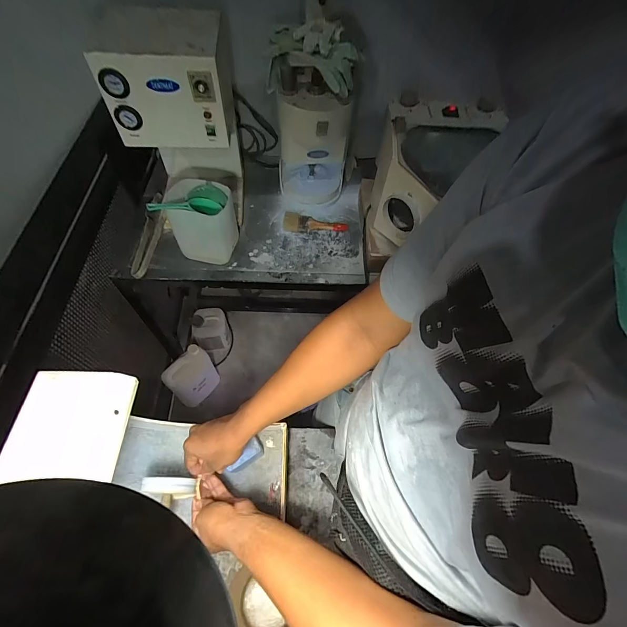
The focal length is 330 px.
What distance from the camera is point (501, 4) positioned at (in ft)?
2.630

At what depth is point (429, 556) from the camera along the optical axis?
0.314m

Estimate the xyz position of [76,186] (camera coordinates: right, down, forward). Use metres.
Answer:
(-0.731, -0.390, 1.009)

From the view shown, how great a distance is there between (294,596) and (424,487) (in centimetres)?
19.4

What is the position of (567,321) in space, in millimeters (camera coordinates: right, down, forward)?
(149, 4, 193)

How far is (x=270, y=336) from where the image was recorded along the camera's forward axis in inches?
60.70

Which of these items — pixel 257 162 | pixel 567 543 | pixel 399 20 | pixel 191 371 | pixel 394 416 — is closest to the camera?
pixel 567 543

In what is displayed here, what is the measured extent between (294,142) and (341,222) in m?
0.265

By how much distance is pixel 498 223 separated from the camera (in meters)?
0.239

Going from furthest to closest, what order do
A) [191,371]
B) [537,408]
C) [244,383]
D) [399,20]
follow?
[244,383]
[191,371]
[399,20]
[537,408]

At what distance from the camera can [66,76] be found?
0.874m

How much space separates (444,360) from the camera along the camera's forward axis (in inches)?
11.09

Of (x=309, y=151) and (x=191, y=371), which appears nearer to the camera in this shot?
(x=309, y=151)

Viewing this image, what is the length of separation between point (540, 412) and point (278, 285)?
0.746m

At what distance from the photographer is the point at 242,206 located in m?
0.994

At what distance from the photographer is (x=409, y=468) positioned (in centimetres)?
32.5

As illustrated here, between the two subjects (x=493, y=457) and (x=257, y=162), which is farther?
(x=257, y=162)

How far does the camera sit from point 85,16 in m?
0.736

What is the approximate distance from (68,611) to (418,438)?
0.946 feet

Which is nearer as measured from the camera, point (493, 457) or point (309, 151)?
point (493, 457)

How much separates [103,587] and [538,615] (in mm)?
227

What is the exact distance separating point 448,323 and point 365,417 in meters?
0.175

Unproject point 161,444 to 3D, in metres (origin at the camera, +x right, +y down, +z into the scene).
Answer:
(-0.299, 0.257, 0.644)
